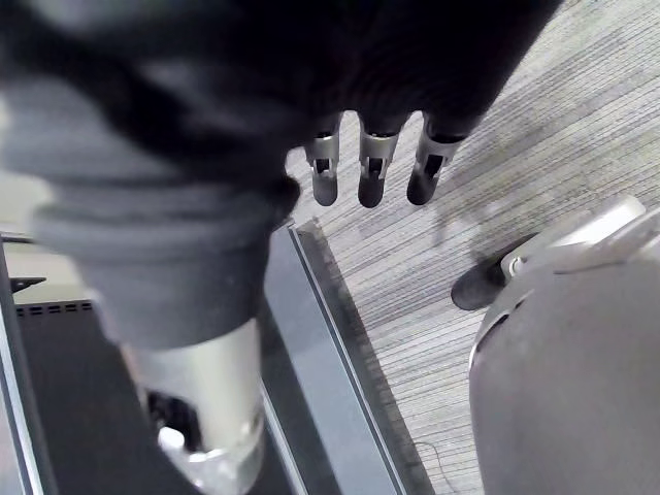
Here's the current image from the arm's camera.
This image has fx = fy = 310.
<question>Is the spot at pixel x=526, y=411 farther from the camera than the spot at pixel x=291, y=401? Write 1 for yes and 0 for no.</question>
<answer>0</answer>
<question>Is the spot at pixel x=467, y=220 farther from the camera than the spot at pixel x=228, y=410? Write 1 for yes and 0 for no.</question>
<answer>1</answer>
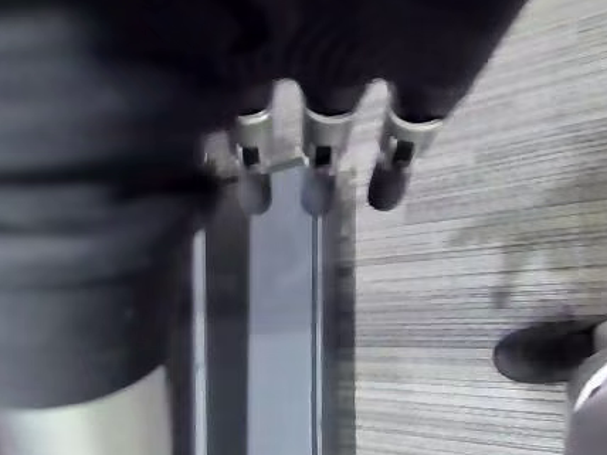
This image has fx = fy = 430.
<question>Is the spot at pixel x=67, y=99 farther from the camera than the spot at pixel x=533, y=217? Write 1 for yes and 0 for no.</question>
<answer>0</answer>
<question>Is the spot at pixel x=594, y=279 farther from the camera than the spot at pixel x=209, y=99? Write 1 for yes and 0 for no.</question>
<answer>1</answer>
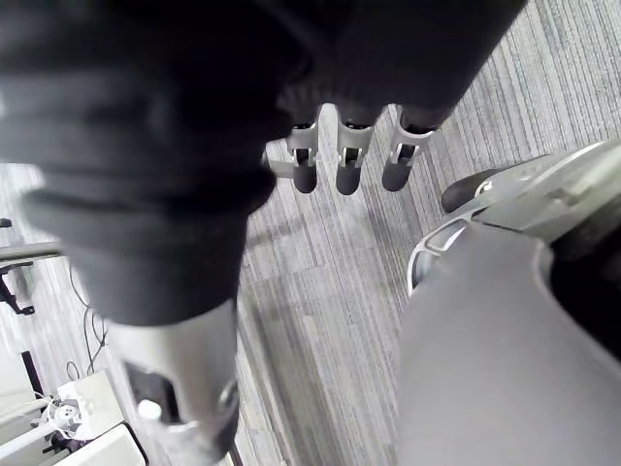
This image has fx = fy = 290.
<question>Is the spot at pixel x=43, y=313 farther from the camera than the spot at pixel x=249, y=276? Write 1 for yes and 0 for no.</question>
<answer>1</answer>
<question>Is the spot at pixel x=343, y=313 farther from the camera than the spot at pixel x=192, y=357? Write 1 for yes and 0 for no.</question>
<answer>1</answer>
